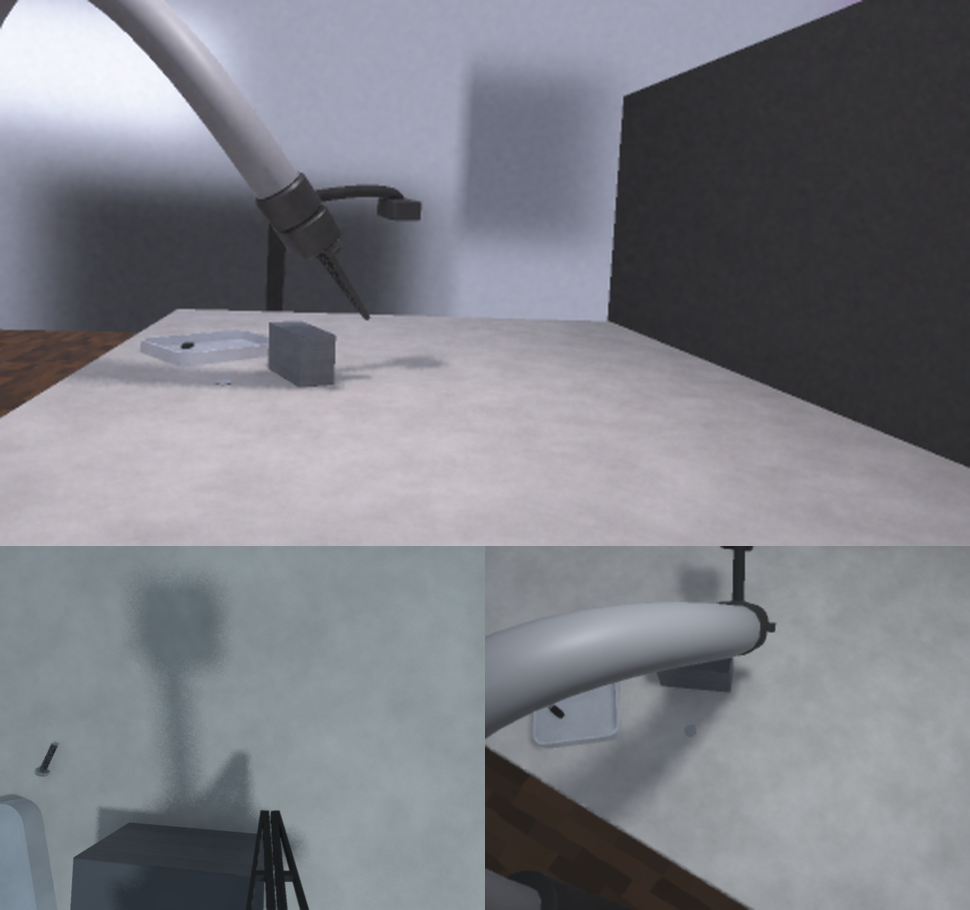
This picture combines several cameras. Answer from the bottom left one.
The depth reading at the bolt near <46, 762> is 20.6 centimeters.
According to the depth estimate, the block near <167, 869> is 13.9 centimeters from the camera.
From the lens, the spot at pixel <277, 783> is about 19.2 centimeters away.
